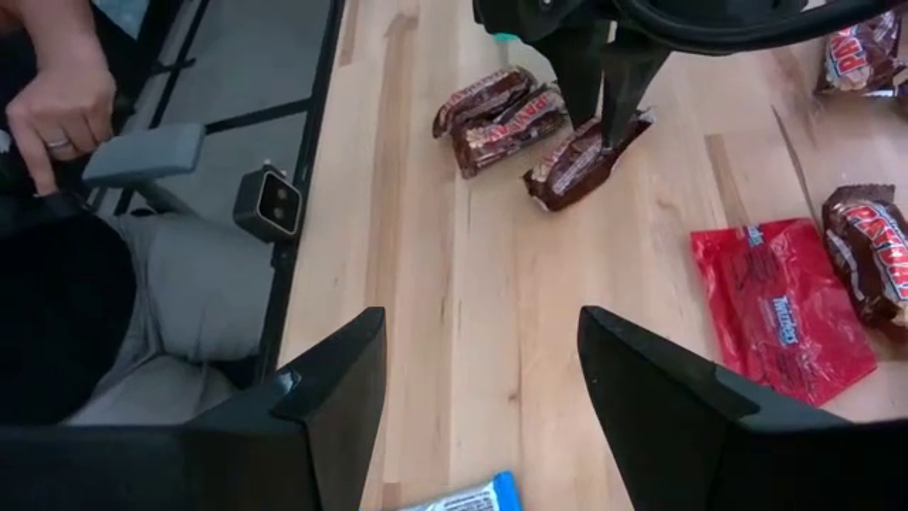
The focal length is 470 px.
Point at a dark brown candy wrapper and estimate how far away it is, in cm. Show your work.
Position in the image: (572, 171)
Endpoints: (571, 133), (608, 176)
Apparent span = √((608 − 571)² + (176 − 133)²) = 57 px
Actual span ≈ 3.9 cm
Distance from the camera = focal length × actual span / apparent span = 470 × 3.9 / 57 = 32.2 cm
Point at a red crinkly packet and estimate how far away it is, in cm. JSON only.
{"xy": [792, 338], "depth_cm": 23.5}
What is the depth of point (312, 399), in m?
0.063
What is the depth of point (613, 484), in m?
0.244
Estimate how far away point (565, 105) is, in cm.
31.2
